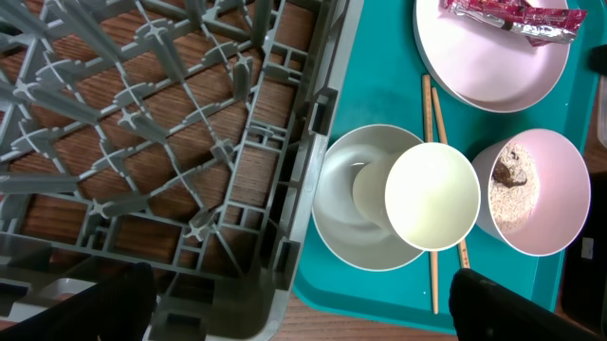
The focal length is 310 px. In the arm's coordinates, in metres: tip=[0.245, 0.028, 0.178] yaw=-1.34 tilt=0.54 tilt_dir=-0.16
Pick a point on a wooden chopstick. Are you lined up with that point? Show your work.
Wooden chopstick: pixel (465, 260)
Going straight down, the gripper lands at: (258, 217)
Gap right in the picture: about 0.212 m
Gap up in the picture: about -0.049 m
Picture right, in the arm's axes = (cos(yaw), sin(yaw)) = (cos(-1.34), sin(-1.34)) = (0.229, -0.973)
Picture up, in the arm's axes = (-sin(yaw), cos(yaw)) = (0.973, 0.229)
Move = gap right * picture right + gap up * picture up = 0.212 * (0.229, -0.973) + (-0.049) * (0.973, 0.229) = (0.001, -0.217) m
New position = tip + move = (0.245, 0.028) + (0.001, -0.217) = (0.246, -0.189) m
Distance to move = sqrt(0.001^2 + (-0.217)^2) = 0.217 m
Lined up (within 0.02 m)? 0.217 >= 0.02, so no
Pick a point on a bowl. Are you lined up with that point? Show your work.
Bowl: pixel (496, 72)
Going straight down, the gripper lands at: (258, 217)
Gap right in the picture: about 0.253 m
Gap up in the picture: about 0.151 m
Picture right, in the arm's axes = (cos(yaw), sin(yaw)) = (cos(-1.34), sin(-1.34)) = (0.229, -0.973)
Picture up, in the arm's axes = (-sin(yaw), cos(yaw)) = (0.973, 0.229)
Move = gap right * picture right + gap up * picture up = 0.253 * (0.229, -0.973) + 0.151 * (0.973, 0.229) = (0.205, -0.212) m
New position = tip + move = (0.245, 0.028) + (0.205, -0.212) = (0.450, -0.184) m
Distance to move = sqrt(0.205^2 + (-0.212)^2) = 0.295 m
Lined up (within 0.02 m)? 0.295 >= 0.02, so no
